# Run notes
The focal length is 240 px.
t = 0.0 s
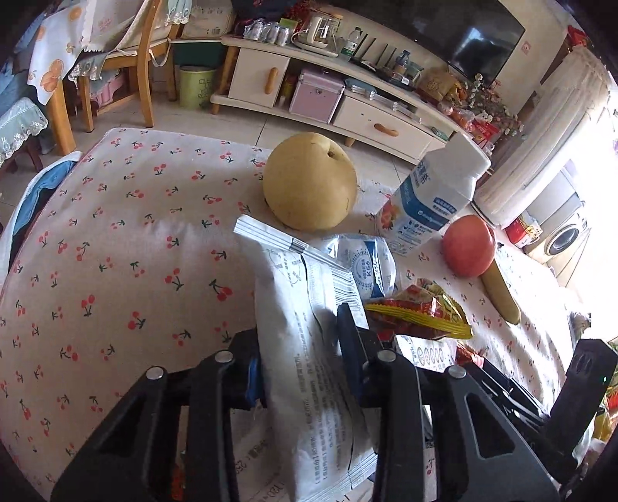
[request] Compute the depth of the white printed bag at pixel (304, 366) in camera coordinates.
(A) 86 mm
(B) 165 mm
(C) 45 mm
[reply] (A)
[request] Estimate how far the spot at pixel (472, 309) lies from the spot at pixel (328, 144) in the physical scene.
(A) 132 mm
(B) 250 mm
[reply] (B)
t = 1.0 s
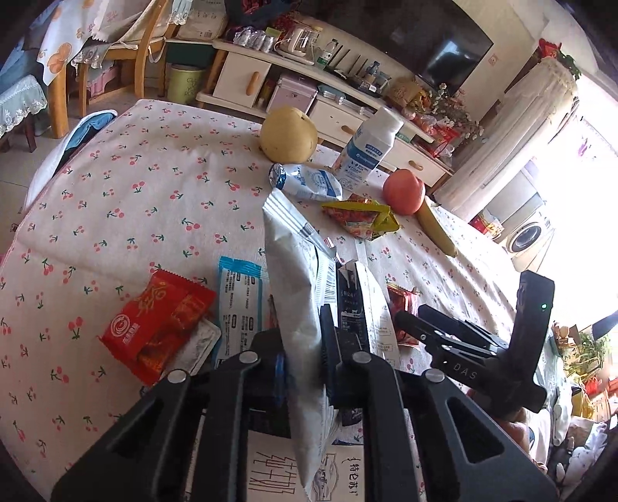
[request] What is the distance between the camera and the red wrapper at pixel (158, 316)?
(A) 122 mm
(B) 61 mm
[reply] (A)
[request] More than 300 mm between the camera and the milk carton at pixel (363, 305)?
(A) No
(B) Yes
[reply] (A)
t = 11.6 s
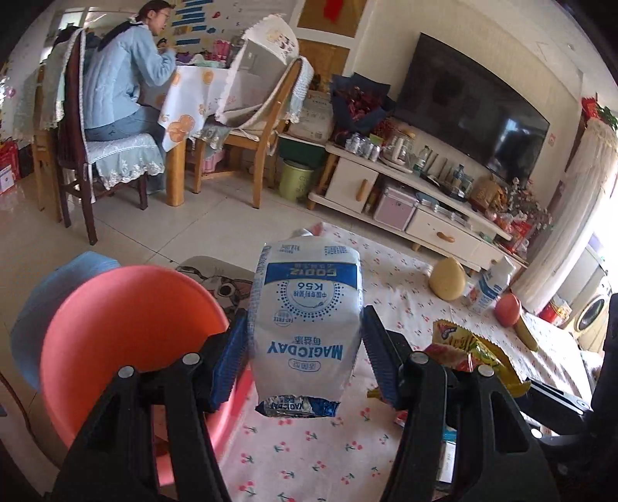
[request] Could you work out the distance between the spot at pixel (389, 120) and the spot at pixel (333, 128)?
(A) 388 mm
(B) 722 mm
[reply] (A)
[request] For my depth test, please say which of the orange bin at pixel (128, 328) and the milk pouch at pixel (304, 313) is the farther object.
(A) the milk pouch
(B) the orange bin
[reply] (B)
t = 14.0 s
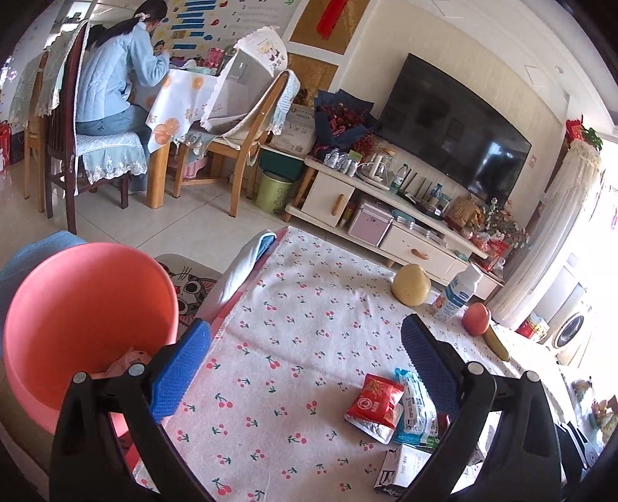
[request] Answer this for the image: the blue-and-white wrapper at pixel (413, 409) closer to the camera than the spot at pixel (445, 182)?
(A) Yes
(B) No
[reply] (A)
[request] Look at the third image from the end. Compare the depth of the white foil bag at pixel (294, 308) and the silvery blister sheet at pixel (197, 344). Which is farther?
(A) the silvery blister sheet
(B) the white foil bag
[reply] (A)
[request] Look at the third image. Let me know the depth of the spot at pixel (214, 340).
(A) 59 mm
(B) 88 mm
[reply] (B)
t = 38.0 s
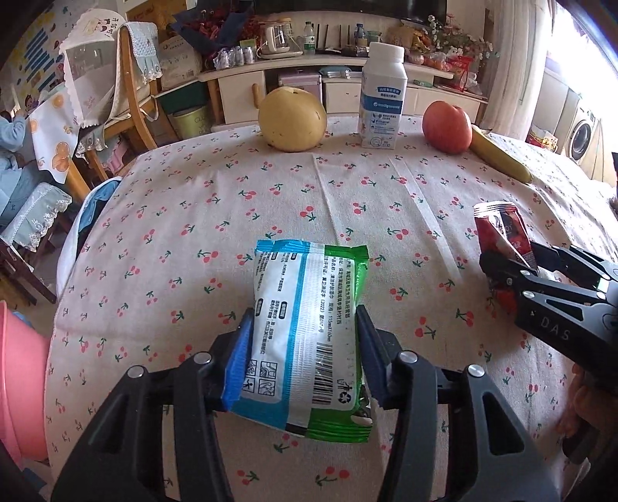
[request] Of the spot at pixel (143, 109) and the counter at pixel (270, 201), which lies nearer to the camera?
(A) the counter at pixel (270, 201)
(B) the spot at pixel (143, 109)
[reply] (A)
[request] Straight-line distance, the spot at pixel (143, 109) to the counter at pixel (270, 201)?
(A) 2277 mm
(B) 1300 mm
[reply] (B)
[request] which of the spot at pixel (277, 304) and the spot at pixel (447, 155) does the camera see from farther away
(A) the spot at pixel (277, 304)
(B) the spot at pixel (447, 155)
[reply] (B)
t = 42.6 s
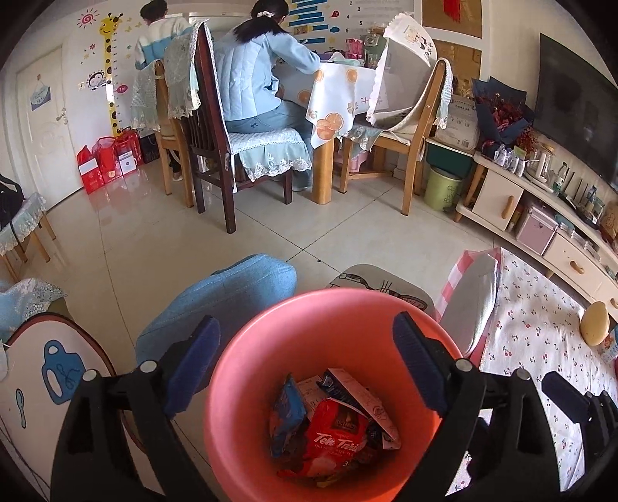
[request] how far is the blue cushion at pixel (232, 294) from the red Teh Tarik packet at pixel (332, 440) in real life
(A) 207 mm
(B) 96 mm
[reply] (A)
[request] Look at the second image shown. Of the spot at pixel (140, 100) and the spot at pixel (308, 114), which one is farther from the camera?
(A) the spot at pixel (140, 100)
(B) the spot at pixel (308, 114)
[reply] (B)
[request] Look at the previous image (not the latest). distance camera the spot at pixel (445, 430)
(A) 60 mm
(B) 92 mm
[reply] (B)
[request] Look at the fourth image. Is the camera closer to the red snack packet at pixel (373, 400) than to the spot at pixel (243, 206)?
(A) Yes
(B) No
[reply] (A)
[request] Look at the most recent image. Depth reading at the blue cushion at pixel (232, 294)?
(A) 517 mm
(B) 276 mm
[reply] (B)
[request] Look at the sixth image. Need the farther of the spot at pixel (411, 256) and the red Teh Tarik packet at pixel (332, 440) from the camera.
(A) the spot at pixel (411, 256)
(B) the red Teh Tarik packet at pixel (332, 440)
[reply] (A)
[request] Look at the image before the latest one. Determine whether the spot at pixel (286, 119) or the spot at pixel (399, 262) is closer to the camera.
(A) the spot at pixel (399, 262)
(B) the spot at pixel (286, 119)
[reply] (A)
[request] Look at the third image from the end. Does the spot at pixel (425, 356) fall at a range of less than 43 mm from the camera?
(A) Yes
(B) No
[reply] (B)
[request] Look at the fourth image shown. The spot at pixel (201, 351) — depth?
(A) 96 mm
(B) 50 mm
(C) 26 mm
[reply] (A)
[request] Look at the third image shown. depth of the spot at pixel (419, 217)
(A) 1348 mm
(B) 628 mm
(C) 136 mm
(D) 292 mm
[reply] (A)
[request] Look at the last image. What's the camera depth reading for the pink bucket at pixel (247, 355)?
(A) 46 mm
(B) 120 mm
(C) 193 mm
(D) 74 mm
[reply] (C)
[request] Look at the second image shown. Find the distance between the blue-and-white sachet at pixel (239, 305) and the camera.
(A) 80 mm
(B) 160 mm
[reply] (B)
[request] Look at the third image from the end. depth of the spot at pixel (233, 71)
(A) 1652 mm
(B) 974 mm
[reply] (B)
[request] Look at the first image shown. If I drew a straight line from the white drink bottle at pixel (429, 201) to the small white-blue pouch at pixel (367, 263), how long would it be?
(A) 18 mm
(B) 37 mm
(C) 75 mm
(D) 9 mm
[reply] (C)
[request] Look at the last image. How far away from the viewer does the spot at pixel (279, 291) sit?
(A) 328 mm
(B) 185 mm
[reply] (A)
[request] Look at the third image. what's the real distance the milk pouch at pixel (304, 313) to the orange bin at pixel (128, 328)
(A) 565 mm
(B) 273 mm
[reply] (B)
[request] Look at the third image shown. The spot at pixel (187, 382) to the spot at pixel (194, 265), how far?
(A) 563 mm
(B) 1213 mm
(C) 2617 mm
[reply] (A)
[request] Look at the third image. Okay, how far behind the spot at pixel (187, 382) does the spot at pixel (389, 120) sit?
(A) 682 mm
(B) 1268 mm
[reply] (B)
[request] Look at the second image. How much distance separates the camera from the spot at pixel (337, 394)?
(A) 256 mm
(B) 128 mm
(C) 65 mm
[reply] (C)
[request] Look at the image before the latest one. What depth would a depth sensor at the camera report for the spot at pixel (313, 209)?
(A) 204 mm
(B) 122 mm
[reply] (A)
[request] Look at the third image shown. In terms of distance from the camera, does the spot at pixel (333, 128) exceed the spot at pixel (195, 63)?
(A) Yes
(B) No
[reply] (A)
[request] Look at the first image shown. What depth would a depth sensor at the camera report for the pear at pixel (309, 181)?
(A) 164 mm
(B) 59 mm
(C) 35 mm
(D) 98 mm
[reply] (A)
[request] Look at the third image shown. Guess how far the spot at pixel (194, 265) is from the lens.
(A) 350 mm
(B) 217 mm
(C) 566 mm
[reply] (C)
